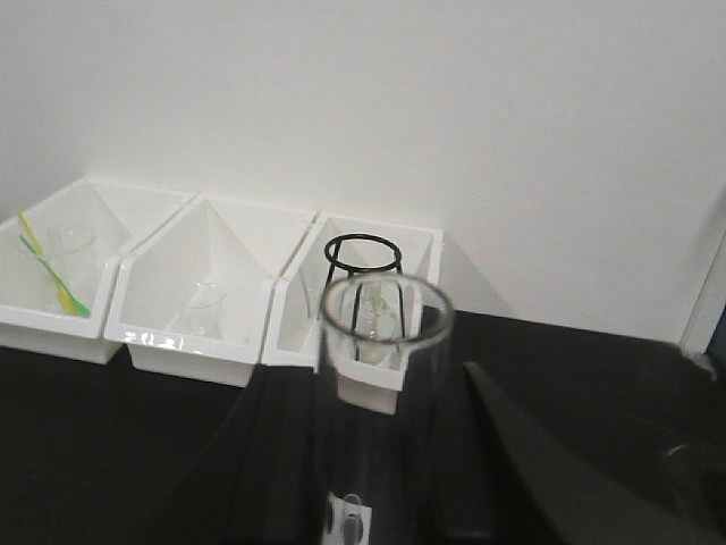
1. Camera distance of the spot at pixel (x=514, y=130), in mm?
~623 mm.
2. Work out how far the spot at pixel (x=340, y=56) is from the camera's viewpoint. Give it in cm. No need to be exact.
~62 cm.
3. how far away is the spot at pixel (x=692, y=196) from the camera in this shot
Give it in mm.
~625 mm.
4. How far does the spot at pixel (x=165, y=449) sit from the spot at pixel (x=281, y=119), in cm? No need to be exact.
~38 cm.
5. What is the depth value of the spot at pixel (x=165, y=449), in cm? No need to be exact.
~50 cm.
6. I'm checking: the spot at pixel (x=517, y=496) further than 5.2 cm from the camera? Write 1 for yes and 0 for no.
1
